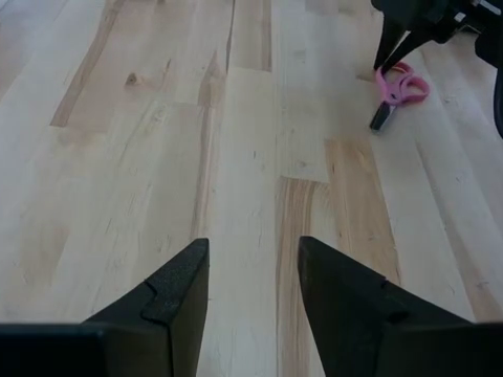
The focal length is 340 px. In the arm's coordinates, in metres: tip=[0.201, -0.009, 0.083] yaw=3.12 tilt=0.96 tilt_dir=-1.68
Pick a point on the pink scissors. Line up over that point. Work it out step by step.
Pink scissors: pixel (406, 90)
Spot straight below the gripper: (219, 324)
Offset right in the picture ≈ 0.186 m
Offset up in the picture ≈ 0.230 m
Picture right, in the arm's axes = (cos(yaw), sin(yaw)) = (cos(3.12), sin(3.12)) = (-1.000, 0.022)
Picture up, in the arm's axes = (-sin(yaw), cos(yaw)) = (-0.022, -1.000)
Move = offset right × picture right + offset up × picture up = 0.186 × (-1.000, 0.022) + 0.230 × (-0.022, -1.000) = (-0.191, -0.226) m
Target = tip + move = (0.201, -0.009) + (-0.191, -0.226) = (0.010, -0.235) m
Length of the move = √((-0.191)² + (-0.226)²) = 0.296 m
Lined up before the move (within 0.02 m)? 0.296 ≥ 0.02, so no
